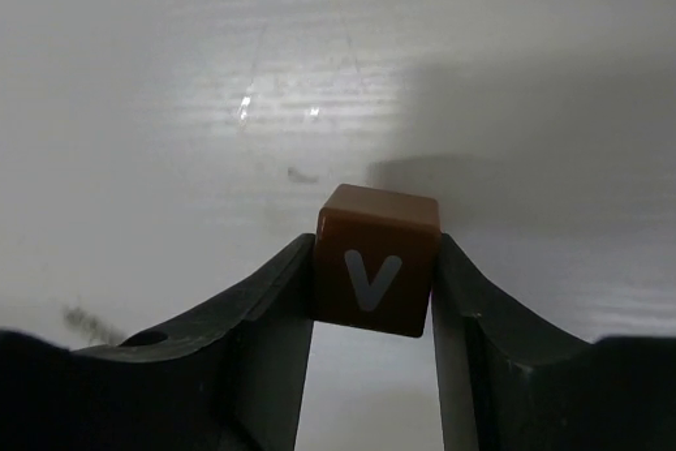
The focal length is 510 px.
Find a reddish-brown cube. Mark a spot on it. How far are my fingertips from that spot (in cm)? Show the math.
Where the fingertips would meet: pixel (373, 244), depth ≈ 14.9 cm
Reddish-brown cube: pixel (375, 261), depth ≈ 12.8 cm
Ahead = object depth - fingertip depth = 12.8 - 14.9 = -2.1 cm
Right of the fingertips ≈ 0.1 cm
Down from the fingertips ≈ 0.2 cm
Total distance = √(ahead² + right² + down²) = √((-2.1)² + 0.1² + 0.2²) = 2.1 cm
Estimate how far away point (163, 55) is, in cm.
16.8
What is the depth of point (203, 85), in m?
0.168
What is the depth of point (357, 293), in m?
0.130
